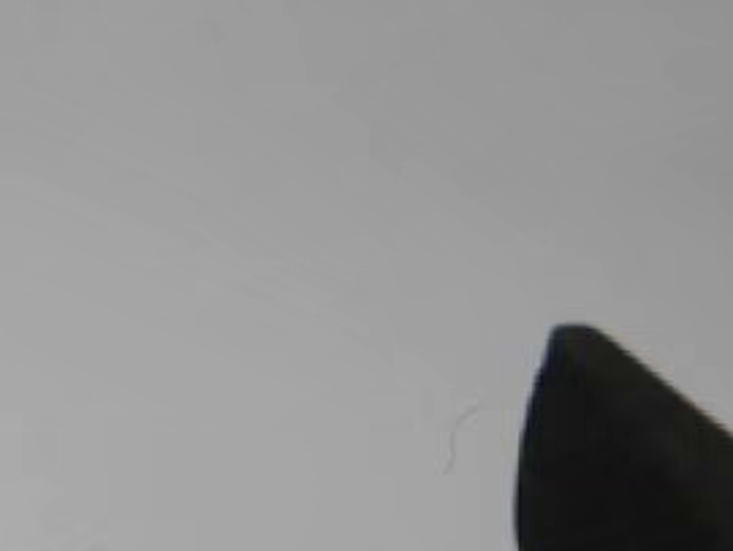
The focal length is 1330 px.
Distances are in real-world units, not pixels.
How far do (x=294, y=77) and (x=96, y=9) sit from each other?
70 millimetres

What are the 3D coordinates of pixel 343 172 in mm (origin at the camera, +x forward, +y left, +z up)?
(400, 7, 31)

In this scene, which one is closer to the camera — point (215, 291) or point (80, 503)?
point (80, 503)

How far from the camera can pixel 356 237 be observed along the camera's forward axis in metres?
0.39

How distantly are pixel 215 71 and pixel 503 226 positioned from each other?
10.2 centimetres

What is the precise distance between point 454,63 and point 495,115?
2.3 cm

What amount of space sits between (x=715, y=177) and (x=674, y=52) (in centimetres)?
5.1

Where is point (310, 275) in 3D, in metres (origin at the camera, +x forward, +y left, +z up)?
(0.379, 0.016, 0.000)

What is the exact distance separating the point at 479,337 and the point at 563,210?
53 millimetres

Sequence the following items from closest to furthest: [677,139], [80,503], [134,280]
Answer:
[80,503]
[134,280]
[677,139]

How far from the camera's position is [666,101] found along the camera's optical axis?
0.43 metres

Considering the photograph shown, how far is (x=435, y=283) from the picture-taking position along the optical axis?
0.38m

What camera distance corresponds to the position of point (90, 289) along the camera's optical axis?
0.37 m

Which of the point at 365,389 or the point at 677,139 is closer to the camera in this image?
the point at 365,389

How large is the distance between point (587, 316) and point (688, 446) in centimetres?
28.5

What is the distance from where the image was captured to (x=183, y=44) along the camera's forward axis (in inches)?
16.51

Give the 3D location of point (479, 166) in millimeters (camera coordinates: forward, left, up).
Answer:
(407, -34, 33)

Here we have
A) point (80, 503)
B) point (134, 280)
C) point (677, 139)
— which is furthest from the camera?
point (677, 139)

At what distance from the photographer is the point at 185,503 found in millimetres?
337

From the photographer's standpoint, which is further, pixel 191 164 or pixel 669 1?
pixel 669 1

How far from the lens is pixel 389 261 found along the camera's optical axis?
0.38 m

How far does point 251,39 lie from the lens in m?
0.42

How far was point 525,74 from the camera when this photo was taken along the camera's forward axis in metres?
0.43
